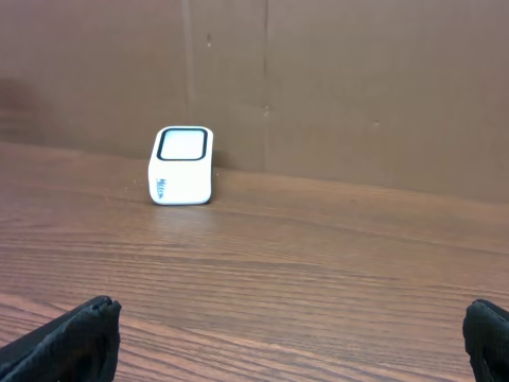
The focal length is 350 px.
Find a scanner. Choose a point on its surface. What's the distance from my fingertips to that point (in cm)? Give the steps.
Where the fingertips would meet: pixel (299, 316), depth ≈ 9.5 cm
Scanner: pixel (183, 167), depth ≈ 50.6 cm
Ahead = object depth - fingertip depth = 50.6 - 9.5 = 41.1 cm
Right of the fingertips ≈ -17.1 cm
Down from the fingertips ≈ -6.8 cm
Distance = √(ahead² + right² + down²) = √(41.1² + (-17.1)² + (-6.8)²) = 45.0 cm
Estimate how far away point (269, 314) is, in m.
0.34
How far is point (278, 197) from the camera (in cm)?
56.5
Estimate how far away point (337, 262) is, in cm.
41.8
